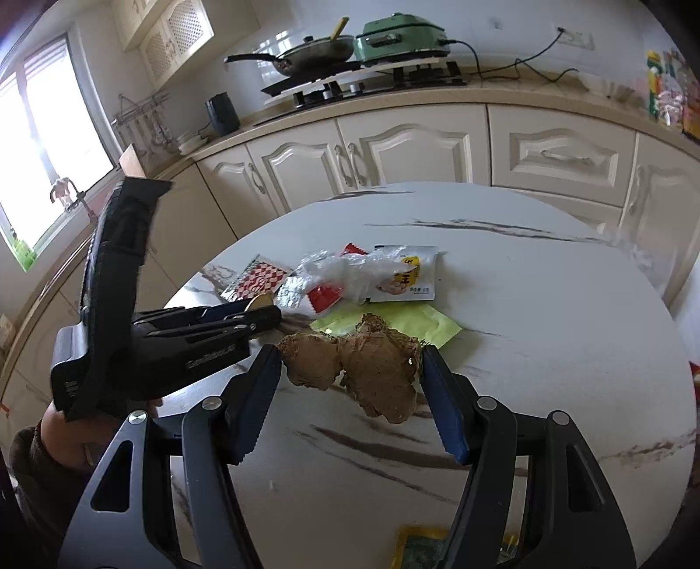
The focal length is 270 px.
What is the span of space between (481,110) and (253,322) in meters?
0.632

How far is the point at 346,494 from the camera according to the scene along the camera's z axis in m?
0.115

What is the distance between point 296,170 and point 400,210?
0.678 metres

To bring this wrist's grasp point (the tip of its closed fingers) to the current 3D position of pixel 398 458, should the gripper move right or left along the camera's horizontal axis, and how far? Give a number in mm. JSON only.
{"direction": "right", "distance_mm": 27}

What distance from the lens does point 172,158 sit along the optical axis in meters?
1.320

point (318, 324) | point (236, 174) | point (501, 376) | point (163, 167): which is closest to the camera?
point (501, 376)

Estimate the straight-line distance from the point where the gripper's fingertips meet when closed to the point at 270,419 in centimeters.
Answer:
8.6

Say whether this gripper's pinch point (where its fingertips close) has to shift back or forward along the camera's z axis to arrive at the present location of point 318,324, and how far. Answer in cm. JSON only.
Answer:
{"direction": "forward", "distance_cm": 8.1}

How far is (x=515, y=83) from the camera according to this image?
49.5 centimetres

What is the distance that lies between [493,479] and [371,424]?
0.112m

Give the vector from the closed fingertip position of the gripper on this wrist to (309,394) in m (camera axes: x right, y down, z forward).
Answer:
(-0.026, 0.040, 0.040)

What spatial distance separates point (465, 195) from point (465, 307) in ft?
0.539

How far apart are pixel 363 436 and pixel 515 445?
0.352ft

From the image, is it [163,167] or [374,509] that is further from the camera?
[163,167]

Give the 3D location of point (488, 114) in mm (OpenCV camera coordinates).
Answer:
(324, -381, 474)

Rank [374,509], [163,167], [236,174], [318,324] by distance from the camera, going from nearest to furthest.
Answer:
[374,509], [318,324], [236,174], [163,167]

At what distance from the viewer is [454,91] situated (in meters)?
0.472

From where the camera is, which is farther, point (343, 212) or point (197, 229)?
point (197, 229)

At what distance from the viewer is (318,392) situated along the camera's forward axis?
0.553 feet

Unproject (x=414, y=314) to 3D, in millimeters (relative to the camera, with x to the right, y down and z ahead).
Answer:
(47, 25, 188)

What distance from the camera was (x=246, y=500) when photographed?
11.9 cm

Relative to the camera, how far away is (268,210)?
3.551 feet

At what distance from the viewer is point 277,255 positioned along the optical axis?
0.299m

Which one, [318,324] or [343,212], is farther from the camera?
[343,212]

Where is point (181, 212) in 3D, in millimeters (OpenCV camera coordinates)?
(-751, -305, 1027)

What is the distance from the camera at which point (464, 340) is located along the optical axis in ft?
0.543

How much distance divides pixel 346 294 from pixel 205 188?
1.210 meters
